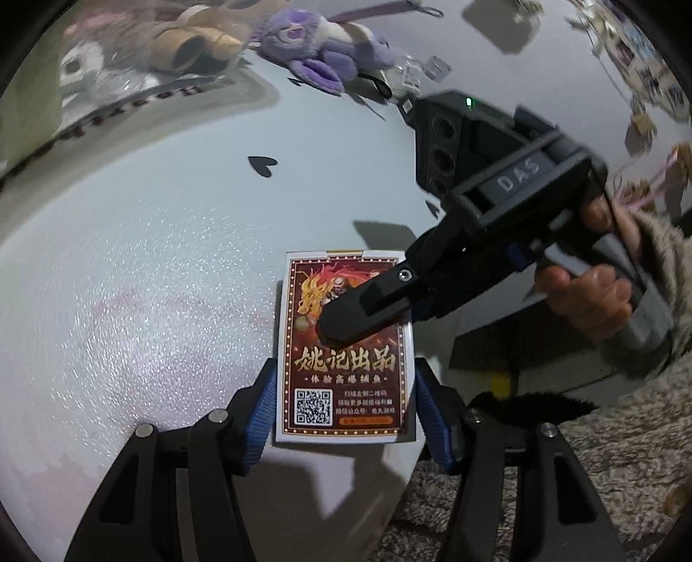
From the lens, pixel (453, 189) is about 0.074 meters away.
Measured from the camera, pixel (244, 317) is 0.125 meters away.
The estimated depth of pixel (289, 505) from the camera is 0.096 meters.
Pixel (250, 195) has a depth from the camera of 0.157 meters.
